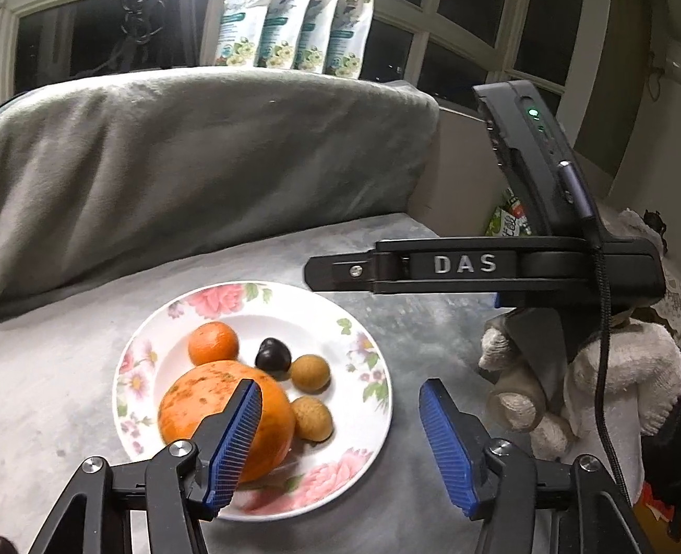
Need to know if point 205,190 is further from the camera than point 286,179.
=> no
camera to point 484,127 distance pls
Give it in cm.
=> roughly 51.7 cm
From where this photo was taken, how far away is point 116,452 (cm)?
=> roughly 14.4 cm
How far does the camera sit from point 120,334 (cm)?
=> roughly 21.9 cm
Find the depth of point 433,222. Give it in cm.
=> roughly 60.2 cm
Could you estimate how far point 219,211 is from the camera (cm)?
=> roughly 32.2 cm
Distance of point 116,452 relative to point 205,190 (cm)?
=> roughly 24.7 cm
